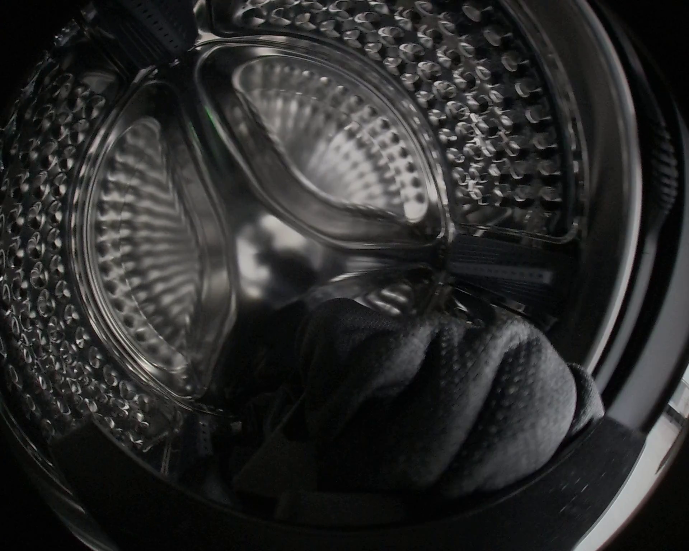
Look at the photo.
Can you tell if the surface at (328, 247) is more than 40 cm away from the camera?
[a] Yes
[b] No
[b]
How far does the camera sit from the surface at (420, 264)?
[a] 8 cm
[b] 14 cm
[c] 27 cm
[c]
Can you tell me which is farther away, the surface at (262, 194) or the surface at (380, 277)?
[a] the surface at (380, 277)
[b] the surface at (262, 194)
[a]
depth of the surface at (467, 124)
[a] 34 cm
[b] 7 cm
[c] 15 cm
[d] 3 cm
[c]
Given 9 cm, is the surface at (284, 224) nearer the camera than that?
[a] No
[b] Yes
[a]
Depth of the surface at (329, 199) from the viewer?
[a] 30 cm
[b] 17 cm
[b]
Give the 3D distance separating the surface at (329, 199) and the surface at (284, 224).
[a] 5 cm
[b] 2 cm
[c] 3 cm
[a]
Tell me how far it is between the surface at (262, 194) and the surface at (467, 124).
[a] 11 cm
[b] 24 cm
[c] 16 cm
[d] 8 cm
[b]
